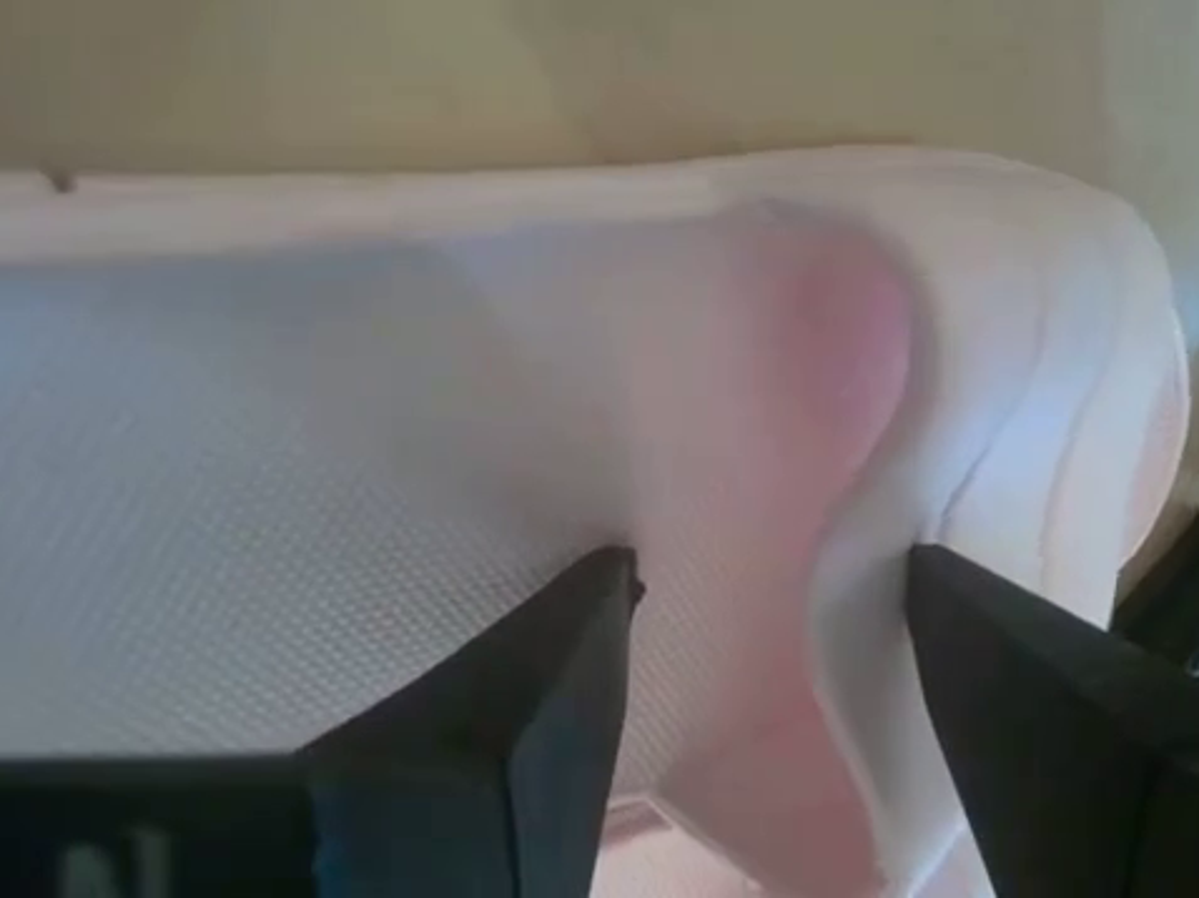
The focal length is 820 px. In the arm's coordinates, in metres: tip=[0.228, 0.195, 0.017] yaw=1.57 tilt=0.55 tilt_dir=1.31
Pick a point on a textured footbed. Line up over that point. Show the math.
Textured footbed: at (302, 400)
Spot straight below the gripper: (794, 582)
Offset right in the picture ≈ -0.052 m
Offset up in the picture ≈ 0.028 m
Picture right, in the arm's axes = (cos(yaw), sin(yaw)) = (cos(1.57), sin(1.57)) = (0.001, 1.000)
Picture up, in the arm's axes = (-sin(yaw), cos(yaw)) = (-1.000, 0.001)
Move = offset right × picture right + offset up × picture up = -0.052 × (0.001, 1.000) + 0.028 × (-1.000, 0.001) = (-0.028, -0.052) m
New position = tip + move = (0.228, 0.195) + (-0.028, -0.052) = (0.200, 0.143) m
Length of the move = √((-0.028)² + (-0.052)²) = 0.059 m
Lined up already (within 0.02 m)? 0.059 ≥ 0.02, so no
